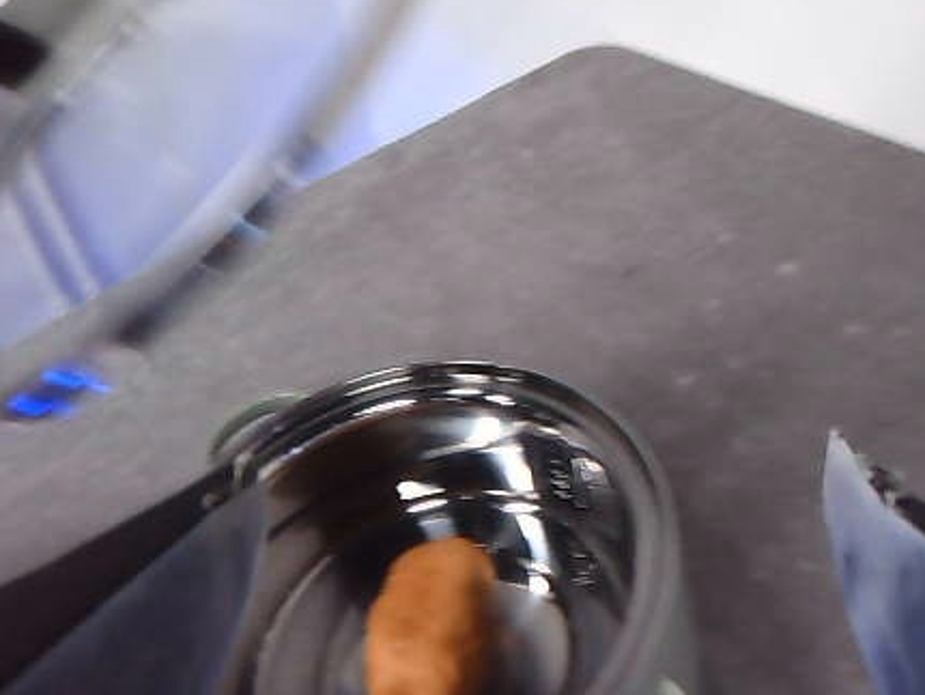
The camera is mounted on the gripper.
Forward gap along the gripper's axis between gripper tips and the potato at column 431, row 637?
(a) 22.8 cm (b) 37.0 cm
(a)
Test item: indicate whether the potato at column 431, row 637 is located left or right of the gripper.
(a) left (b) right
(a)
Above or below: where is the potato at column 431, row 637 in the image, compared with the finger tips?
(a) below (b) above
(a)
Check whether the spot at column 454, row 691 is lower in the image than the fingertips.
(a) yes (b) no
(a)
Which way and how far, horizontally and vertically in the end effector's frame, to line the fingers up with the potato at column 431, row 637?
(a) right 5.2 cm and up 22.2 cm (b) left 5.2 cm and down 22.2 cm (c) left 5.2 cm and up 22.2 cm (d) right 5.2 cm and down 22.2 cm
(b)
